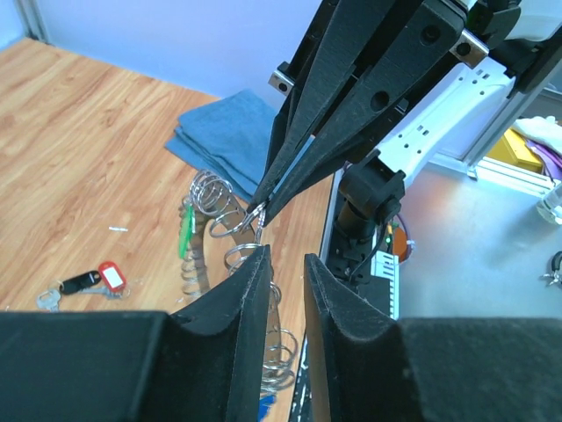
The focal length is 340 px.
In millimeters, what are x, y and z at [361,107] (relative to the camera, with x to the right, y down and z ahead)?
(35, -49, 159)

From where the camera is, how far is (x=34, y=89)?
63.5 cm

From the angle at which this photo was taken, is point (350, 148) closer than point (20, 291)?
Yes

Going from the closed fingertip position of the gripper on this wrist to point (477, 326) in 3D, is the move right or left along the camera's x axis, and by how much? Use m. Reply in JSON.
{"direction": "right", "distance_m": 0.020}

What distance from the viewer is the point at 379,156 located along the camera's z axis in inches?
18.42

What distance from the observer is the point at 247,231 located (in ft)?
0.596

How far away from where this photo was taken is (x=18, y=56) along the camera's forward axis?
683mm

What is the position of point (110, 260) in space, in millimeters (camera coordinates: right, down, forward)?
(-238, 63, 460)

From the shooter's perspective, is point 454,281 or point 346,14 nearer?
point 346,14

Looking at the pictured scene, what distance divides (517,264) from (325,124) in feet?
2.025

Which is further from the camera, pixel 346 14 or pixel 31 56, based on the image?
pixel 31 56

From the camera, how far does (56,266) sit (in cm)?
44.0

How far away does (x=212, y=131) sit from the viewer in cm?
63.1

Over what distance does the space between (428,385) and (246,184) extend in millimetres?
556

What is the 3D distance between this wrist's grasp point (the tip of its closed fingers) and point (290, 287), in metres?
0.354

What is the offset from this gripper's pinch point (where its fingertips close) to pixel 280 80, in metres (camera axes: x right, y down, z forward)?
(-0.003, -0.100, 0.061)

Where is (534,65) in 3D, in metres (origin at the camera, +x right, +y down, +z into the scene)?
(0.312, -0.187, 0.427)

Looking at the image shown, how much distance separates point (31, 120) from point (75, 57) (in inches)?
8.53

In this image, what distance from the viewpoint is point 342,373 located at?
5.2 centimetres

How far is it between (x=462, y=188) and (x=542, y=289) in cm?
23.9

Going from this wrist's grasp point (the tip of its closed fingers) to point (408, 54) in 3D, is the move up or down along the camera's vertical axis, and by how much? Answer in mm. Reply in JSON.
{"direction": "up", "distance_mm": 87}

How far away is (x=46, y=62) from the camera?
27.08 inches

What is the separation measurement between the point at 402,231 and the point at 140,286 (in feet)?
1.410

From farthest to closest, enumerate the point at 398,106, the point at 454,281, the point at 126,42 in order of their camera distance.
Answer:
1. the point at 126,42
2. the point at 454,281
3. the point at 398,106

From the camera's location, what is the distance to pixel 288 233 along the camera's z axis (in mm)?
552

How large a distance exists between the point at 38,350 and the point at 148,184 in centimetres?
56.1

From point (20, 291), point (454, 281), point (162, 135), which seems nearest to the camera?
point (20, 291)
